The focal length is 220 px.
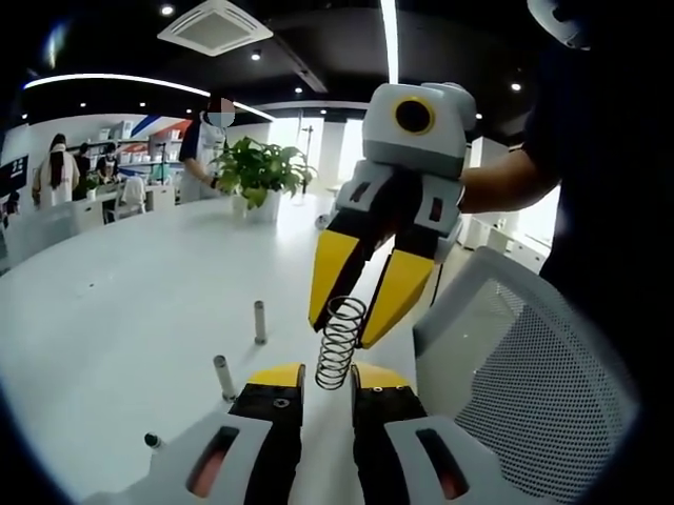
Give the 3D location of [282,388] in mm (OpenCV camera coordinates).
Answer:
(-22, 53, 80)

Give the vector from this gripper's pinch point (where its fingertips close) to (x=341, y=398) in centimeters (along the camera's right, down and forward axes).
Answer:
(0.3, 8.2, 8.2)

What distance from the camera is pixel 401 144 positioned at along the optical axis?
0.132 m

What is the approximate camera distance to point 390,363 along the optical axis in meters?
0.250

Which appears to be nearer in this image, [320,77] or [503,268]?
[503,268]

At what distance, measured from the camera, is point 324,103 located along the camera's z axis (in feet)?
13.900

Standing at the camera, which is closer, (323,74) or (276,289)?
(276,289)

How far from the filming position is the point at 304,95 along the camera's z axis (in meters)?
4.038

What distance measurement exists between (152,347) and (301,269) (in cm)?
33.1

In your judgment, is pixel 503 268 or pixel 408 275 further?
pixel 503 268

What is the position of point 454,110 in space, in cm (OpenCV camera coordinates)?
(7.7, -9.7, 10.5)

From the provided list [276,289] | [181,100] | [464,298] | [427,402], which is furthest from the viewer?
[181,100]

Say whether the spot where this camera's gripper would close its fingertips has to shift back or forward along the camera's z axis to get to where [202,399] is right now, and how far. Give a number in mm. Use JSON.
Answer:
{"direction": "forward", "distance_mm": 43}

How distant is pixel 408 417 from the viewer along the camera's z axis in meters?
0.060

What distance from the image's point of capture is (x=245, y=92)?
3.842 metres

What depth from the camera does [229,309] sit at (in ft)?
0.997

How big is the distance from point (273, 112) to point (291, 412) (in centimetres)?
620.0

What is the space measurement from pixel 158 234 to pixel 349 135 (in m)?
4.942

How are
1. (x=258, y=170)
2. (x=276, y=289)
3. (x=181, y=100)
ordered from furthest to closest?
1. (x=181, y=100)
2. (x=258, y=170)
3. (x=276, y=289)

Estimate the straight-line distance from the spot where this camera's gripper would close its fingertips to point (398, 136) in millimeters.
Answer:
148

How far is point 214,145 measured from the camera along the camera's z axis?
3.916 feet

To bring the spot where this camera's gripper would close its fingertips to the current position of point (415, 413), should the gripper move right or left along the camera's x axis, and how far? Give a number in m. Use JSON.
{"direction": "right", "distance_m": 0.025}

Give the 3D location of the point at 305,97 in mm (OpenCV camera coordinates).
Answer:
(-660, -3736, 4054)

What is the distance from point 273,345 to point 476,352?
0.817 ft

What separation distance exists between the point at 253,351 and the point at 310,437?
125 millimetres

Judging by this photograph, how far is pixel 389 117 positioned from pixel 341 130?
5.280 metres

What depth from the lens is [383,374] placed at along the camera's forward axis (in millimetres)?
92
